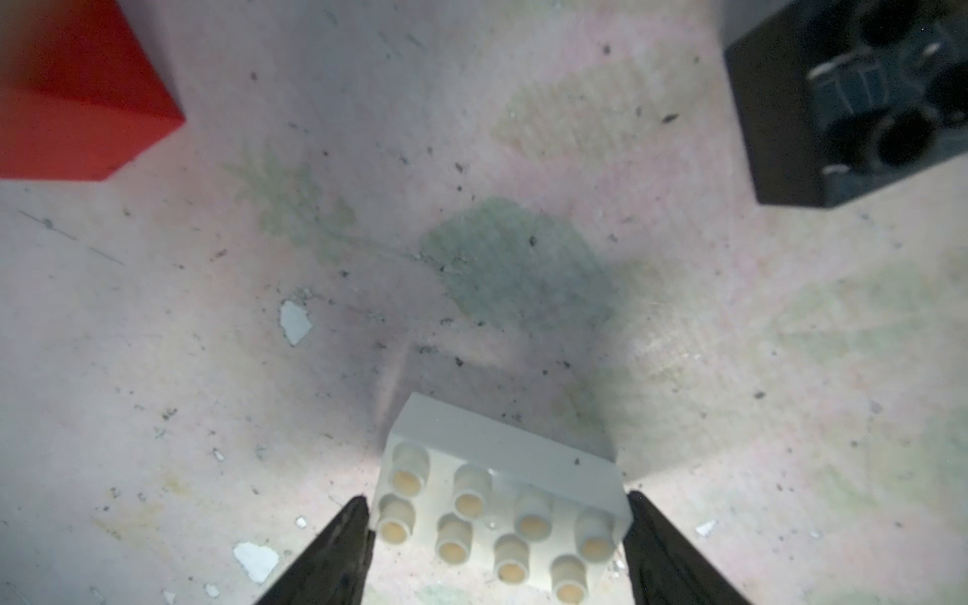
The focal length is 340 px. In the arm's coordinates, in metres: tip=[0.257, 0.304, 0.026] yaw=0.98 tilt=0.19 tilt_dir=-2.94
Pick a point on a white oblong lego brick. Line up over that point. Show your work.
White oblong lego brick: at (472, 480)
Where the gripper would land: (491, 506)
Gap right in the picture: about -0.004 m
Gap up in the picture: about 0.015 m
Picture right, in the arm's axes = (cos(yaw), sin(yaw)) = (cos(0.98), sin(0.98)) = (0.557, 0.830)
Picture up, in the arm's axes = (-sin(yaw), cos(yaw)) = (-0.830, 0.557)
Move = gap right * picture right + gap up * picture up = -0.004 * (0.557, 0.830) + 0.015 * (-0.830, 0.557) = (-0.015, 0.005) m
New position = tip + move = (0.257, 0.304) + (-0.015, 0.005) = (0.242, 0.309) m
Distance to move = sqrt((-0.015)^2 + 0.005^2) = 0.016 m
Already lined up (within 0.02 m)? 0.016 < 0.02, so yes
